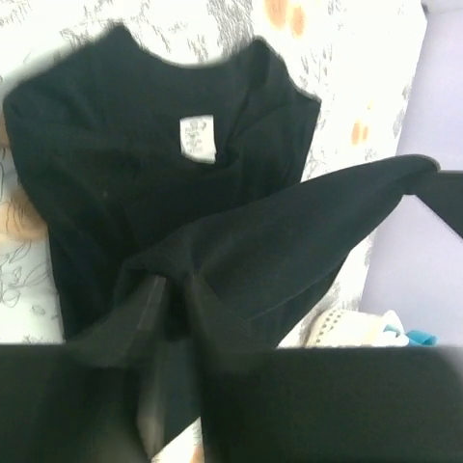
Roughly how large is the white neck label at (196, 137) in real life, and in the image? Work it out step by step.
True size ≈ 2.9 cm
Opposite edges: (195, 117), (199, 161)
Size in pixels = √((199 − 195)² + (161 − 117)²) = 44 px
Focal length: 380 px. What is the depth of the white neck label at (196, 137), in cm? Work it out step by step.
Depth = focal length × true size ÷ size in pixels = 380 × 2.9 ÷ 44 = 25.0 cm
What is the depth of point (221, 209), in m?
0.262
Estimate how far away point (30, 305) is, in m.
0.189
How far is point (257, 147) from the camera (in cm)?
29.3
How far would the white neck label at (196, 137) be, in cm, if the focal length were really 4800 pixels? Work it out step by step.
Depth = focal length × true size ÷ size in pixels = 4800 × 2.9 ÷ 44 = 316.4 cm
